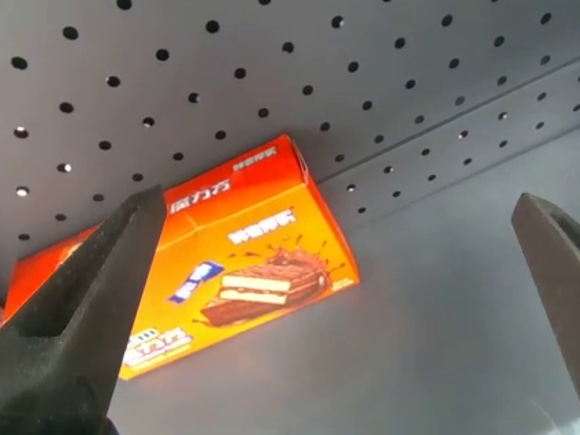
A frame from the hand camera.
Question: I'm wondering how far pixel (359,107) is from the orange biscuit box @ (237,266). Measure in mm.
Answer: Somewhere around 104 mm.

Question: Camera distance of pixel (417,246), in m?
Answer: 0.276 m from the camera.

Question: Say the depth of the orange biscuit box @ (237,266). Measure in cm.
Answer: Roughly 23.7 cm.

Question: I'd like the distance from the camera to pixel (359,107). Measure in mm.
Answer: About 232 mm.

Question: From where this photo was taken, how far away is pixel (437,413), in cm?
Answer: The camera is 21.6 cm from pixel (437,413).

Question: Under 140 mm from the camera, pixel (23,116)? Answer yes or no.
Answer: No.

